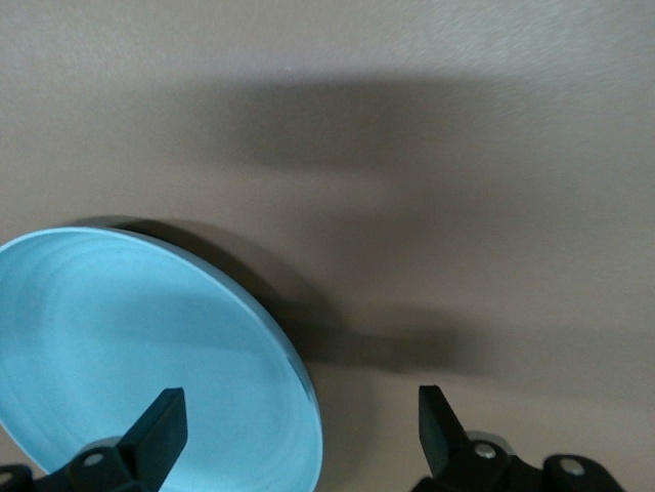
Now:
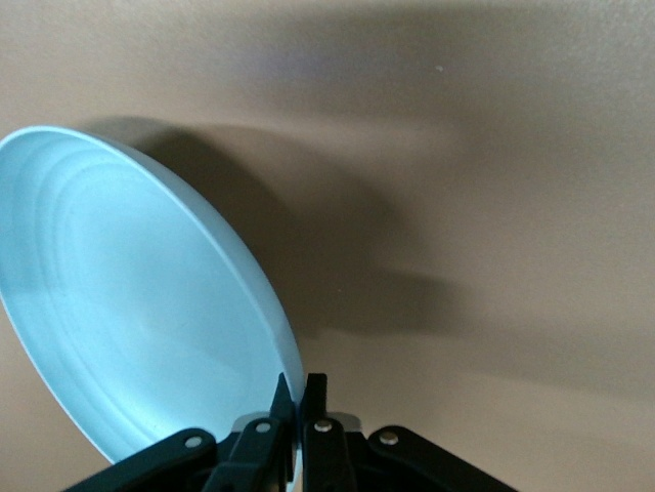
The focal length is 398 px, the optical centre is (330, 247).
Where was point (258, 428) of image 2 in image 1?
on the gripper
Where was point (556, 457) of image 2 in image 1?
hidden
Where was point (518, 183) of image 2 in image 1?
[379, 169]
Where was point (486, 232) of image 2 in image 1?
[360, 219]
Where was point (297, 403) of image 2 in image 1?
on the gripper
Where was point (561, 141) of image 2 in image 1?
[408, 126]
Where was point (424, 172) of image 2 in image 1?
[295, 166]
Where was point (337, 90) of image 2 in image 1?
[207, 94]
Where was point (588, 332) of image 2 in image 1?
[469, 310]
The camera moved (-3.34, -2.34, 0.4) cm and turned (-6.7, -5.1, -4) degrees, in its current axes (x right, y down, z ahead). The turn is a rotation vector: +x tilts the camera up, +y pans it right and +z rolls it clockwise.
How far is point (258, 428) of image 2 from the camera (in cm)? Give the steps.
Match in image 1: it moves with the camera, so can't triangulate
Estimated depth ≈ 11.5 cm
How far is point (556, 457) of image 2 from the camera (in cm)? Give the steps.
Match in image 1: hidden, so can't triangulate
Estimated depth ≈ 19.9 cm
